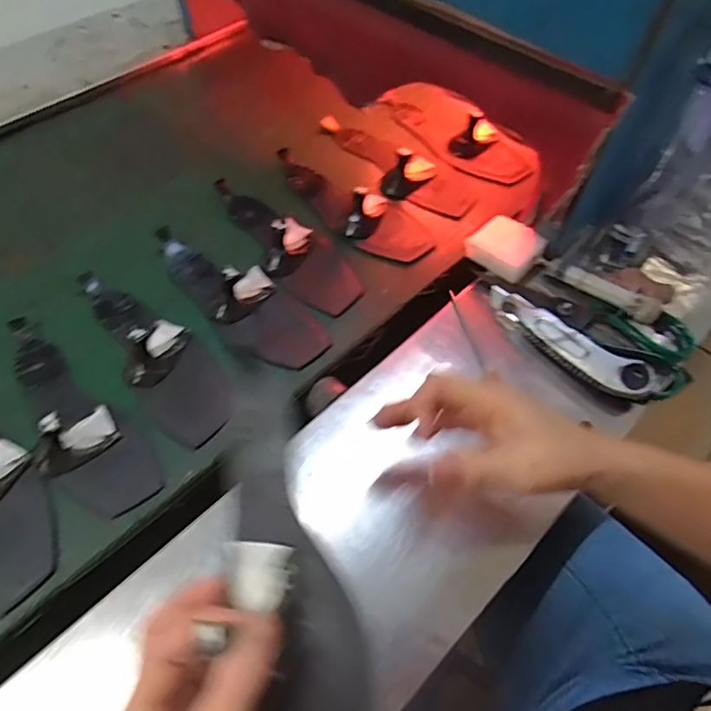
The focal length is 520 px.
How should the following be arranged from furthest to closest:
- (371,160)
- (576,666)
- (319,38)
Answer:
(371,160) → (319,38) → (576,666)

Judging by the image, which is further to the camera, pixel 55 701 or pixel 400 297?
pixel 400 297

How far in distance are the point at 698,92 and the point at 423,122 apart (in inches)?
14.62

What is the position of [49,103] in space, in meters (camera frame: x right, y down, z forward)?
(-0.420, -0.346, 0.707)

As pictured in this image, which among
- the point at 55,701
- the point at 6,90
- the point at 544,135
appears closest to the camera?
the point at 55,701

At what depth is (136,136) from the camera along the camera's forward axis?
652mm

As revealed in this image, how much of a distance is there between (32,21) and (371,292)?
1538 mm

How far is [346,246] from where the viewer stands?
577mm

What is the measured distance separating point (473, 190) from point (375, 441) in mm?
361

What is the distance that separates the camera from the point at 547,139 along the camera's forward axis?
462 millimetres

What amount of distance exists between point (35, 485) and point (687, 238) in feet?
2.190

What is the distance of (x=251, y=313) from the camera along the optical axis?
521 millimetres

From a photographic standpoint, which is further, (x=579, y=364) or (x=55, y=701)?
(x=579, y=364)

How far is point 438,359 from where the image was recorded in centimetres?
48.3

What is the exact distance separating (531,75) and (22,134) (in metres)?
0.622

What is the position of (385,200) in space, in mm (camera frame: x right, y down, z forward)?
(35, -180, 599)

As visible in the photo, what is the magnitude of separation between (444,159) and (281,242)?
0.837 feet

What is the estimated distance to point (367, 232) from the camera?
58.4 cm

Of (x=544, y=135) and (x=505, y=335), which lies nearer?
(x=544, y=135)

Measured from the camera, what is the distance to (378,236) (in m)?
0.588

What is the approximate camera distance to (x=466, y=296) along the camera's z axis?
1.716ft

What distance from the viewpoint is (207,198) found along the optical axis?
598 millimetres

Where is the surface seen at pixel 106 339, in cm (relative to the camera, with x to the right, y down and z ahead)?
(-24.7, -1.6, 51.1)
